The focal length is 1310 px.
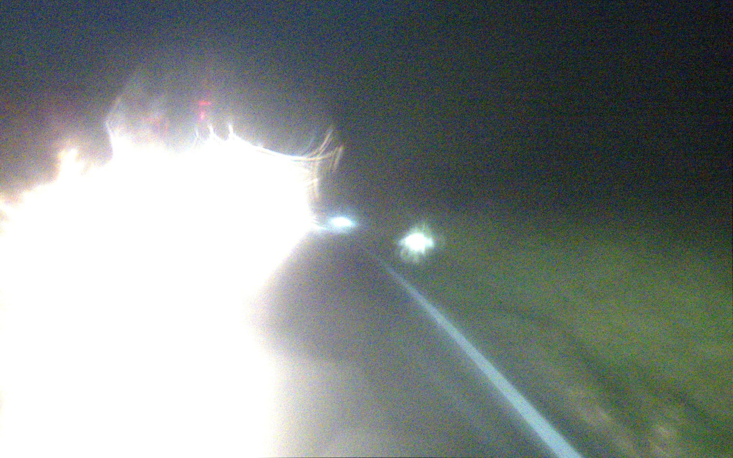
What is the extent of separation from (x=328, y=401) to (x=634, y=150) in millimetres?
17230

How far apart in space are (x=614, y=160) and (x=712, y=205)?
354 inches

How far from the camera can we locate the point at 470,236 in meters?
38.2

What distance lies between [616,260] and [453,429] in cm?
1151

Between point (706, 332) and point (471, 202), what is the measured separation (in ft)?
109

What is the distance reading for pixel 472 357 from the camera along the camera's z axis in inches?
517

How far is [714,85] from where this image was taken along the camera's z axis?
18767 mm

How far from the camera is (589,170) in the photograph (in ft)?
101

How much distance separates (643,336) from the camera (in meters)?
13.9

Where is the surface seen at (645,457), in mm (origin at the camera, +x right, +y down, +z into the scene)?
(1725, 1418, 8008)

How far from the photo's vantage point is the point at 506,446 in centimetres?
863

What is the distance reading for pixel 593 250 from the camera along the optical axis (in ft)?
72.9

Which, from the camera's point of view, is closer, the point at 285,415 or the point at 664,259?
the point at 285,415

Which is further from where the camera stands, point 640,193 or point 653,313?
point 640,193

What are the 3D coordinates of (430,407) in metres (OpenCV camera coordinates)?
(0.50, 1.36, 9.78)

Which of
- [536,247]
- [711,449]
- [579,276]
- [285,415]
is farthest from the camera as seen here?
[536,247]

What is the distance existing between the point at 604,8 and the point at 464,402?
20.4 metres

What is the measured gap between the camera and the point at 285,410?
9672mm

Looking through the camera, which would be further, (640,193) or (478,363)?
(640,193)

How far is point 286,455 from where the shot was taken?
7.91 m

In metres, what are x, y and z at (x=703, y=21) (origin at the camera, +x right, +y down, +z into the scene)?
(4.75, -2.82, 18.28)

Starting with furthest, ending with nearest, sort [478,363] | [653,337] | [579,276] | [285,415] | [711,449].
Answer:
1. [579,276]
2. [653,337]
3. [478,363]
4. [285,415]
5. [711,449]

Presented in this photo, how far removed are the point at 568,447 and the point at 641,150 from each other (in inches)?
731
